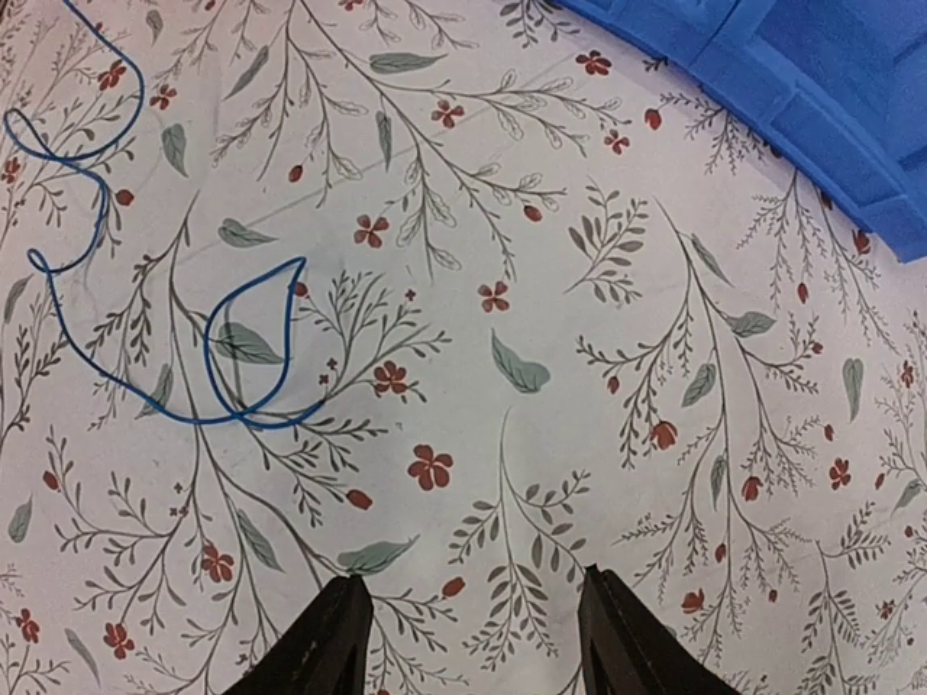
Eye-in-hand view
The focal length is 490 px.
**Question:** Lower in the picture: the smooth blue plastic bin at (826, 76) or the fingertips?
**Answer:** the fingertips

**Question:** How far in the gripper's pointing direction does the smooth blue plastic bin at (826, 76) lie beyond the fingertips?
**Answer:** around 20.9cm

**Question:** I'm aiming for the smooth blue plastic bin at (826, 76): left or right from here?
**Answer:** right

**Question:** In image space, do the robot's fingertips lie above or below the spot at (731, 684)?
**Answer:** above

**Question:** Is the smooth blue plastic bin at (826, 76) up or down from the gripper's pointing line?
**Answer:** up

